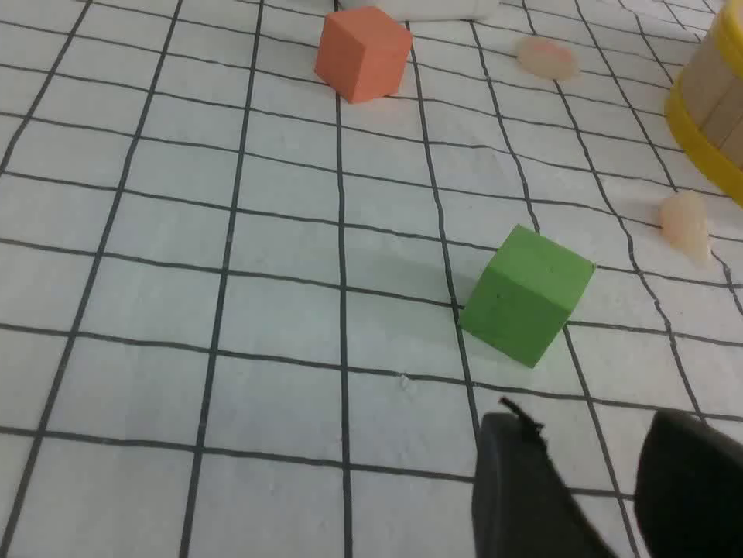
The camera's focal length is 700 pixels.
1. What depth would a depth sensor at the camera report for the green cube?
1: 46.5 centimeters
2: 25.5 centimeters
2
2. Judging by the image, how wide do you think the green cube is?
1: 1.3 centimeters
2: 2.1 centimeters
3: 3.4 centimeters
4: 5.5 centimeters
3
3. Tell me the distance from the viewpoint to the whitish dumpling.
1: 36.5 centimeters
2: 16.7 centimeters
1
